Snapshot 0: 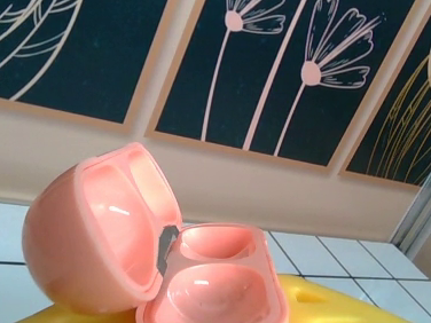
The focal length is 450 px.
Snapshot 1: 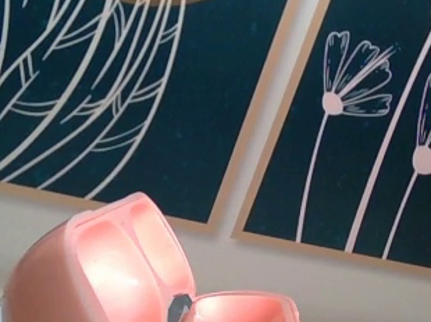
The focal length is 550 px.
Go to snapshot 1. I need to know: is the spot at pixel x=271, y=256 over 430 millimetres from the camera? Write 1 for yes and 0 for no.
1

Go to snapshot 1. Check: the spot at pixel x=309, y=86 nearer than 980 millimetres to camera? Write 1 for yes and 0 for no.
1

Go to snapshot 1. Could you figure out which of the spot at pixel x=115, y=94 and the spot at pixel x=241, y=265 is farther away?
The spot at pixel x=241, y=265

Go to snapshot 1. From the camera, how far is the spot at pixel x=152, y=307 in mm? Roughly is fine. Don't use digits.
Seventy-nine millimetres

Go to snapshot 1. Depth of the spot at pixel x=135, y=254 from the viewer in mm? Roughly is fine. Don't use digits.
Eighty-five millimetres

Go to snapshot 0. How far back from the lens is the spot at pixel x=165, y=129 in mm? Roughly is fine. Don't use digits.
Five hundred ninety-two millimetres

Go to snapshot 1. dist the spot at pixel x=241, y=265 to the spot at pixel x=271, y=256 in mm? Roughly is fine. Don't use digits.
Thirty-eight millimetres

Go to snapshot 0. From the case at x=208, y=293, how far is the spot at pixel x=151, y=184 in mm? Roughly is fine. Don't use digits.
Thirty-six millimetres

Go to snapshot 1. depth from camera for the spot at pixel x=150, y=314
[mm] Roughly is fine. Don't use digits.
Seventy-seven millimetres

